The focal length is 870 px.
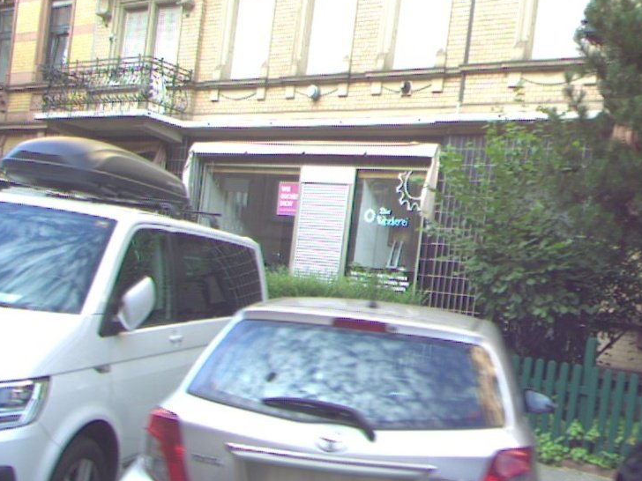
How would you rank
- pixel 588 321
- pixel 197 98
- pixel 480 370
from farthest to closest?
1. pixel 197 98
2. pixel 588 321
3. pixel 480 370

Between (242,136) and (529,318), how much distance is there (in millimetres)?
9449

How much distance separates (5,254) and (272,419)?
3.77 meters

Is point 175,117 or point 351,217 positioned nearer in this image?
point 351,217

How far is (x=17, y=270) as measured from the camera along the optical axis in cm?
639

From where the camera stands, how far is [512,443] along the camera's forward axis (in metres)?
3.19

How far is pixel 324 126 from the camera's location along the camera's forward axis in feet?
53.0

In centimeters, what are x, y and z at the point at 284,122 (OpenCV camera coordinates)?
(-58, -204, 1671)

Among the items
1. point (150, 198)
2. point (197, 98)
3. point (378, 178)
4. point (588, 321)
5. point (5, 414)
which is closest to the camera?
point (5, 414)

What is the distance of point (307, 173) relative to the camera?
16489 mm

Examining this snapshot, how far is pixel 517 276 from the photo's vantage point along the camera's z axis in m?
9.04

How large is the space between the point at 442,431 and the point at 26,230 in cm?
511

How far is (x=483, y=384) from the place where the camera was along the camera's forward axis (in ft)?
10.9

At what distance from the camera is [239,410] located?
10.8 ft

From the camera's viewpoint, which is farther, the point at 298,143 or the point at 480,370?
the point at 298,143

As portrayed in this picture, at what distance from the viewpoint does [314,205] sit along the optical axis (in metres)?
16.4

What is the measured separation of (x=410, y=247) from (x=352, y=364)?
13227mm

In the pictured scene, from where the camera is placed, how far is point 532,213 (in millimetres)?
10234

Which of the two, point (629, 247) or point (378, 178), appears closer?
point (629, 247)

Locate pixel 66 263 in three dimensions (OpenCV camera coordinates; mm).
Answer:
(-2067, 213, 7985)

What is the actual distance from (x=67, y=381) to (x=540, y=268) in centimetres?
576

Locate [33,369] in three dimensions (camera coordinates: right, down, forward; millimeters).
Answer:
(-1291, 586, 4367)

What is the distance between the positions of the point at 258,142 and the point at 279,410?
14290 millimetres
